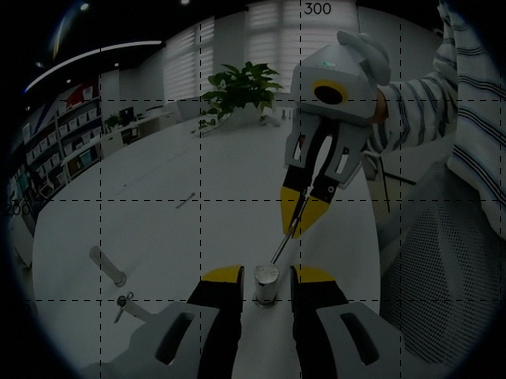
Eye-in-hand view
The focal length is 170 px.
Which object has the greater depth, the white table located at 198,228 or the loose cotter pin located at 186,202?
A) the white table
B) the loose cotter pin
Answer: B
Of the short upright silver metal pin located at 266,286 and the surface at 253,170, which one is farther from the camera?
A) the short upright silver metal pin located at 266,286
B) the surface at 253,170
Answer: B
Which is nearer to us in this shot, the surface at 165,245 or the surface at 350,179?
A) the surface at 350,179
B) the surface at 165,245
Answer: A
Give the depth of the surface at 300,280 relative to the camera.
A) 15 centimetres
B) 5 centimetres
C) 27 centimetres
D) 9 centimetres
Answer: D
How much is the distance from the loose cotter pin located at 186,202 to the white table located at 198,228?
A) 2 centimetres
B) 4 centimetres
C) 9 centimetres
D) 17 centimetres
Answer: C
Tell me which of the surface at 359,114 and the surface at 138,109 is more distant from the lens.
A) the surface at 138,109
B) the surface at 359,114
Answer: A
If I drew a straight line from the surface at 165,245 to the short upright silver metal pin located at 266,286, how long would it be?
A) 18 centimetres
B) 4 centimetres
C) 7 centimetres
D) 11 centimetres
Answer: A
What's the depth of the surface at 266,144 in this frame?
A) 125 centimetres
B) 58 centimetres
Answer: B
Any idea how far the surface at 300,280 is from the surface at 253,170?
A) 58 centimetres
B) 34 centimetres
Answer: B
